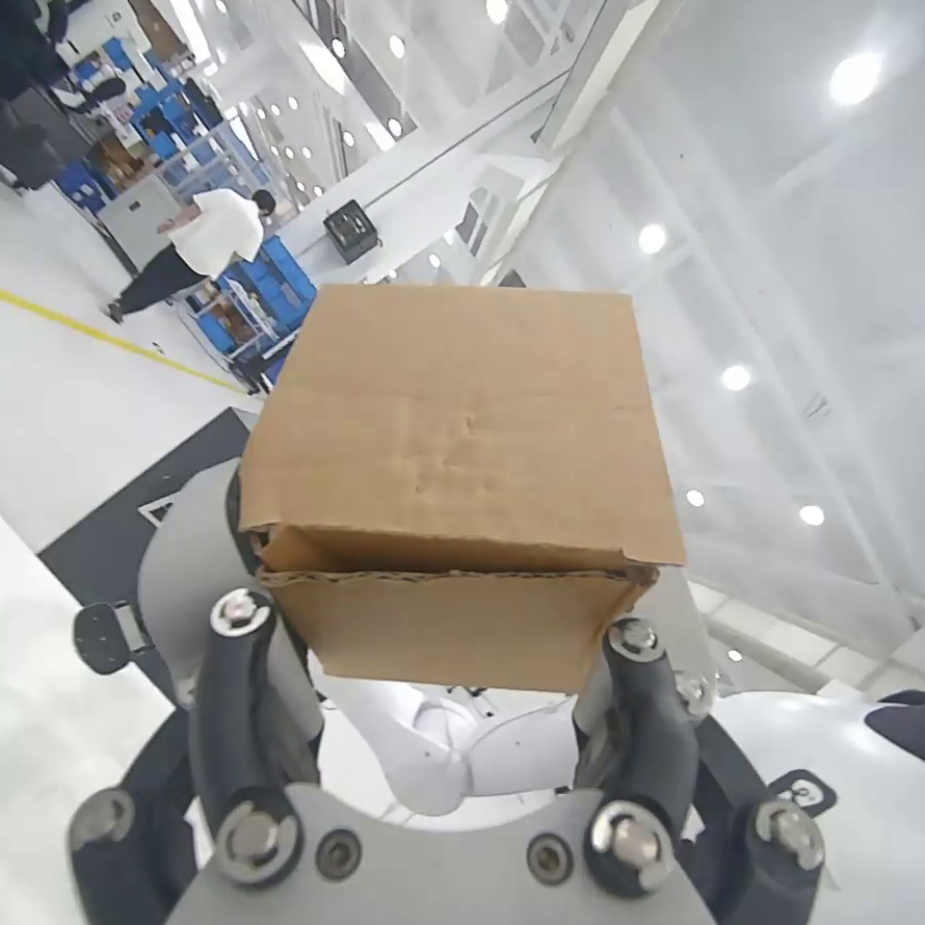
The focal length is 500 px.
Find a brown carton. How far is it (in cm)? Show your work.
Position in the image: (456, 485)
Edge pixels: (240, 474), (672, 497)
Size in the image = √((672 - 240)² + (497 - 474)²) = 433 px
Actual size ≈ 7.8 cm
Distance = focal length × actual size / size in the image = 500 × 7.8 / 433 = 9.0 cm
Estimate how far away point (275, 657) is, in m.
0.089
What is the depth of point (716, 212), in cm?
513.8
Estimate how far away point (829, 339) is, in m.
4.810
